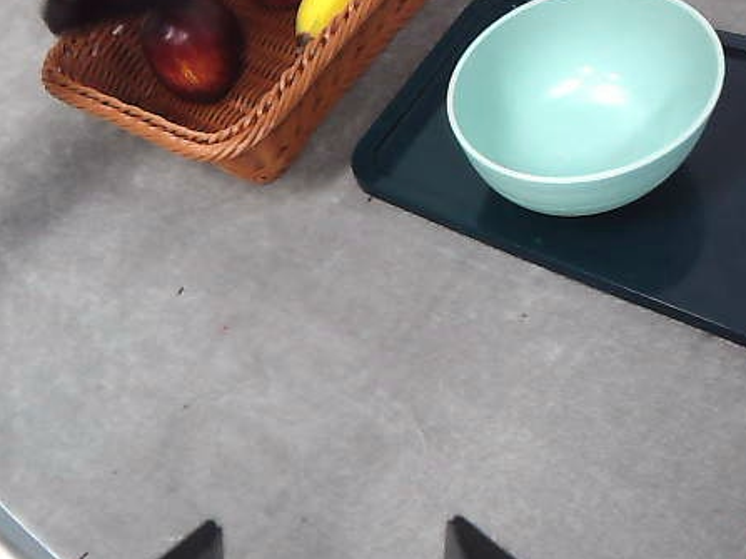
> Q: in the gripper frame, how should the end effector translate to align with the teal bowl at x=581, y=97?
Right 13.1 cm / up 5.9 cm.
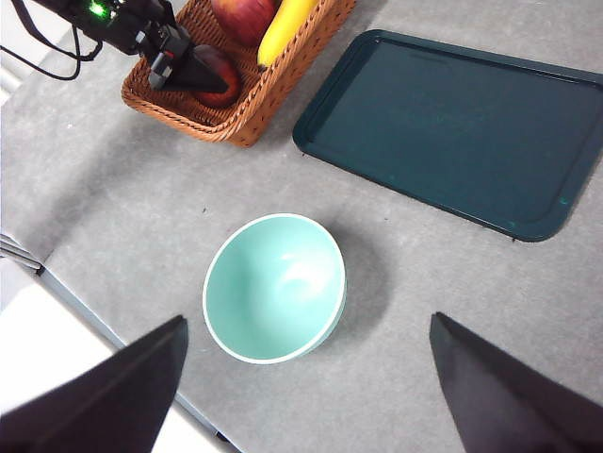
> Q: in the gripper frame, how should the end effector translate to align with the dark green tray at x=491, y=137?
Right 15.8 cm / up 0.9 cm.
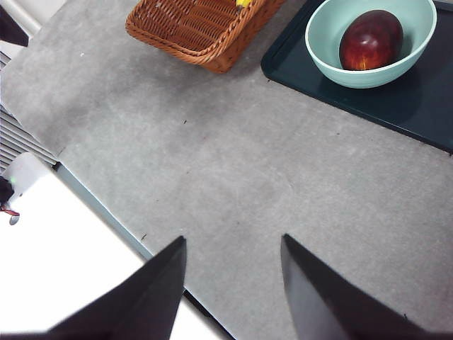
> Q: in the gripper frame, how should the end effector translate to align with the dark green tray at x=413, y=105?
Right 18.1 cm / up 1.5 cm.
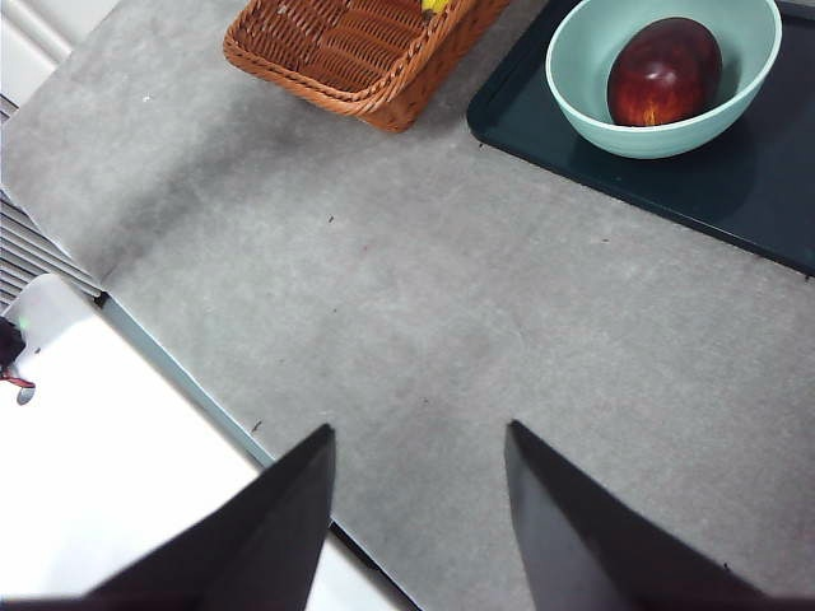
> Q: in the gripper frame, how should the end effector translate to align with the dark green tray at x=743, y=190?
Right 18.1 cm / up 1.5 cm.
